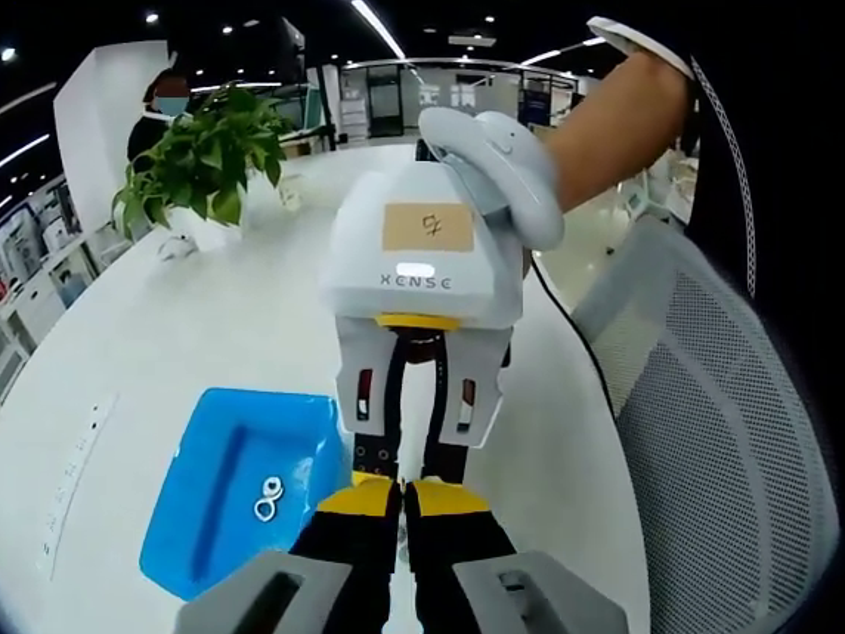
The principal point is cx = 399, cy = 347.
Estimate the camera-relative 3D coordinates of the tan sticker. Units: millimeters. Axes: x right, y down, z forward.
(5, -34, 89)

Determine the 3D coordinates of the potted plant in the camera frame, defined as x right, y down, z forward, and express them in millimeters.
(-308, -301, 365)

